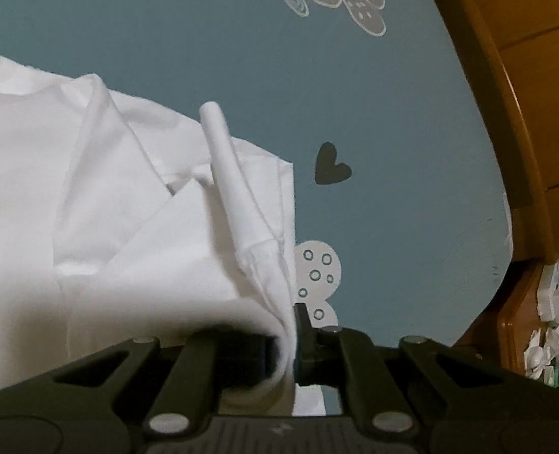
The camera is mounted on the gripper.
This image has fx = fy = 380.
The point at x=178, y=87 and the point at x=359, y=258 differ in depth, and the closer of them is the point at x=178, y=87.
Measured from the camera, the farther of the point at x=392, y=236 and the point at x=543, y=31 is the point at x=543, y=31.
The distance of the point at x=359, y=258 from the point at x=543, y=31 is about 56.3cm.
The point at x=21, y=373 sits 13.0cm from the camera.
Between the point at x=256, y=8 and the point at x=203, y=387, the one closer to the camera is the point at x=203, y=387.
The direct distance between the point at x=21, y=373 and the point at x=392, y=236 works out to 31.8cm.
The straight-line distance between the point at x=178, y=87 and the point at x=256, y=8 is 12.1cm.
